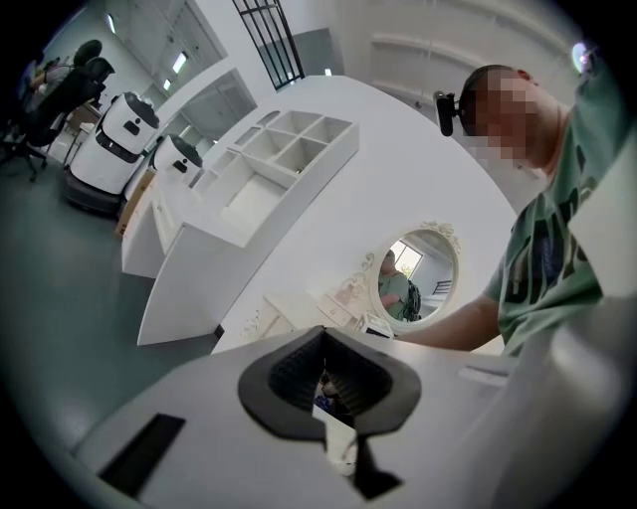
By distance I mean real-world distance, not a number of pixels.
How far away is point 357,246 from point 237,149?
1266mm

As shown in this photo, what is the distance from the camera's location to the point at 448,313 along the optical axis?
668mm

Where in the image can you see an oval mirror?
(419,274)

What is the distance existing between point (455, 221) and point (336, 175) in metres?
0.90

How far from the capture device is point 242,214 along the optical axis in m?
1.15

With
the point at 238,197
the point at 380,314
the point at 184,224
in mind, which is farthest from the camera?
the point at 238,197

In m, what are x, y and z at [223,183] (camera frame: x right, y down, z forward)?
(-0.824, -0.591, 1.067)

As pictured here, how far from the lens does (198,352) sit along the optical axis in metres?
0.72

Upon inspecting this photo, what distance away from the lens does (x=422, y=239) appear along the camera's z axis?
0.85 metres

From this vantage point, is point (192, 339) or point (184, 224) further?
point (192, 339)

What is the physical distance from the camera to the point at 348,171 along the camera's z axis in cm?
105.7

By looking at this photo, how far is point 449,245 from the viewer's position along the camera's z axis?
0.76 metres

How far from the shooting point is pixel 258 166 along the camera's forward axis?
1.06 meters

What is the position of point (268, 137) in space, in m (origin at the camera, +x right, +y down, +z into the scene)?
(-0.472, -1.030, 1.098)

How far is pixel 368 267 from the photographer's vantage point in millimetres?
830

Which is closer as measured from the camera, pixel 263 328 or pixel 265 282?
pixel 263 328

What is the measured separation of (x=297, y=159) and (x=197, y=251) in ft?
3.11

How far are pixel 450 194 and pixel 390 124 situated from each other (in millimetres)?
920
